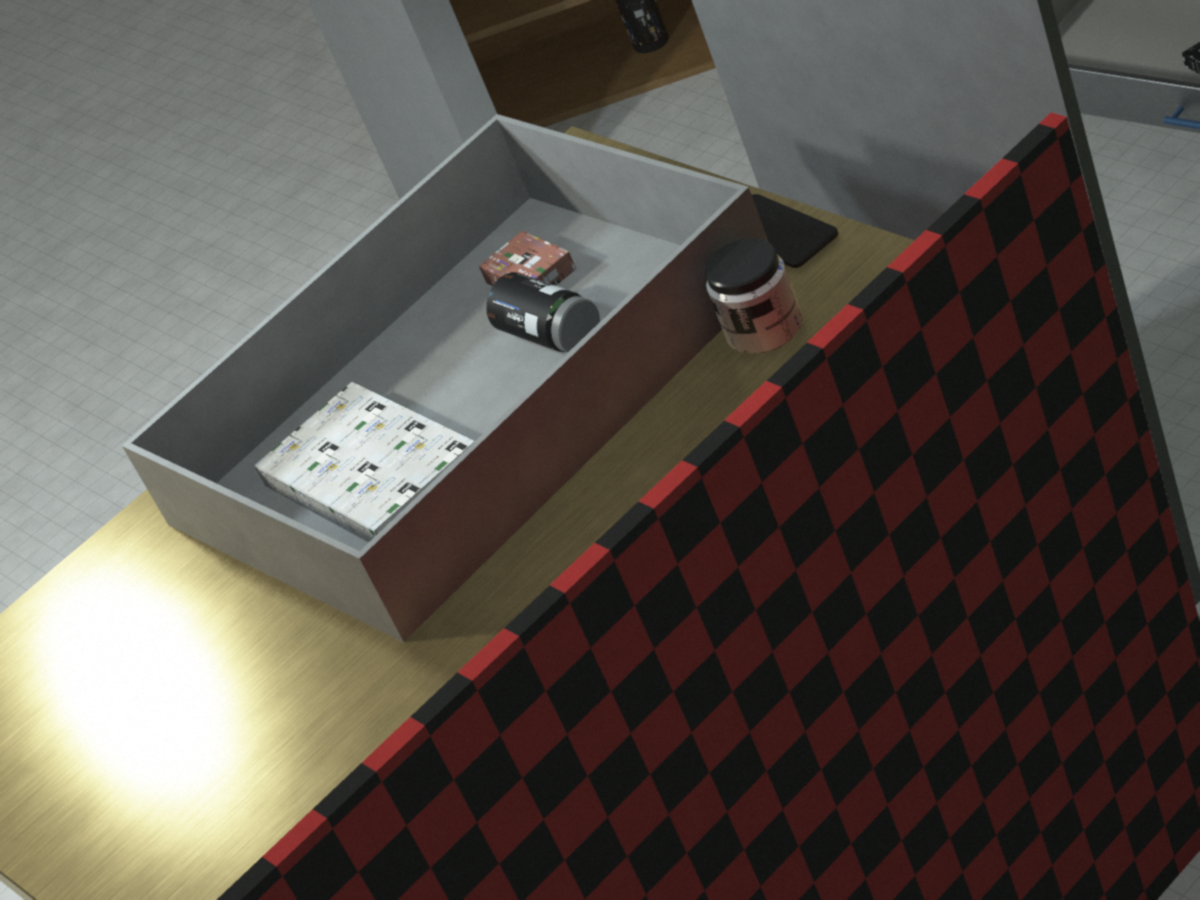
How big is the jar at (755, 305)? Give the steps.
Actual size ~ 12.0 cm
Edge pixels: (733, 242), (772, 350)
Apparent size = sqrt((772 - 733)**2 + (350 - 242)**2) = 115 px
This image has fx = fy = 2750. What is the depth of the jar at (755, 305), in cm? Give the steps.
Depth = focal length * actual size / apparent size = 2750 * 12.0 / 115 = 287.0 cm
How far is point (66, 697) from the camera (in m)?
2.842
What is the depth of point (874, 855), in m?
2.787
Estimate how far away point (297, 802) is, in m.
2.616
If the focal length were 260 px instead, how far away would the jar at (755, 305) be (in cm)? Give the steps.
Depth = focal length * actual size / apparent size = 260 * 12.0 / 115 = 27.1 cm
